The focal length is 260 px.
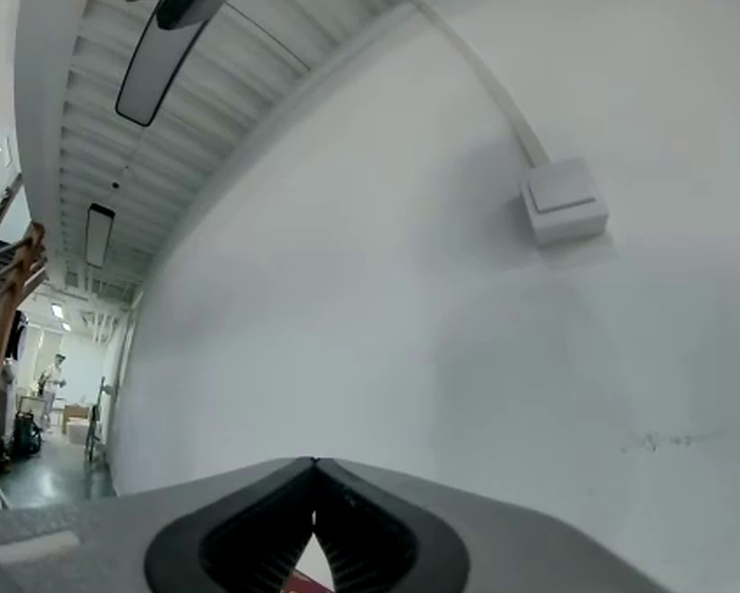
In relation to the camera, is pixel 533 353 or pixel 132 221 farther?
pixel 132 221

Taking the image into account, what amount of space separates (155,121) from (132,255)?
1.877 m

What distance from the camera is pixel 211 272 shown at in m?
0.914

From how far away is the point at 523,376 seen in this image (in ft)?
0.884

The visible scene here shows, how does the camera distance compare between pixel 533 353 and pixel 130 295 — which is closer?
pixel 533 353

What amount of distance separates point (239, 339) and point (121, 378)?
268.4 cm

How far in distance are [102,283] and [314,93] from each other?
358.4 centimetres

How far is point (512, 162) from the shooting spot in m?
0.352

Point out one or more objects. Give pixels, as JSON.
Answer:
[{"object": "cabled box", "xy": [565, 209]}]

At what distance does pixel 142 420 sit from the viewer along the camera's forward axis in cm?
108.4

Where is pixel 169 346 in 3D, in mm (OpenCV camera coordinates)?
(-974, 227, 1047)

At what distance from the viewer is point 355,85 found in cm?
70.2

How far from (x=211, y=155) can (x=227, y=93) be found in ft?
1.513

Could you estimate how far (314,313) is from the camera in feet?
1.607

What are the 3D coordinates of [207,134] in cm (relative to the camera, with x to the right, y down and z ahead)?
(-91.3, -100.7, 129.0)

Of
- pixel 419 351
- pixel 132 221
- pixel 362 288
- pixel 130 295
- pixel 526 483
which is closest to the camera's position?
pixel 526 483

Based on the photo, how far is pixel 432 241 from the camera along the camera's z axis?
15.44 inches

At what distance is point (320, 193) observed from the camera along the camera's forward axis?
2.003 feet
